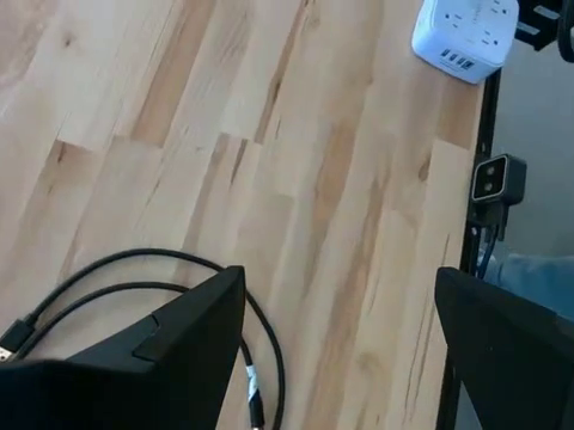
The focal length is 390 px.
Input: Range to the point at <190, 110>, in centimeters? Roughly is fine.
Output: 37 centimeters
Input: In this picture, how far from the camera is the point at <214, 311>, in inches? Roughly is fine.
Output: 3 inches
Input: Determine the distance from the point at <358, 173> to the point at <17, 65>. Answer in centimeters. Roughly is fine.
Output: 33 centimeters
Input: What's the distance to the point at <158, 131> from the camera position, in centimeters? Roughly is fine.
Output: 37 centimeters
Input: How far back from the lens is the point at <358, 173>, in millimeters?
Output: 395 millimeters
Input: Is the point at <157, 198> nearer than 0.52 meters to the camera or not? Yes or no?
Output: yes
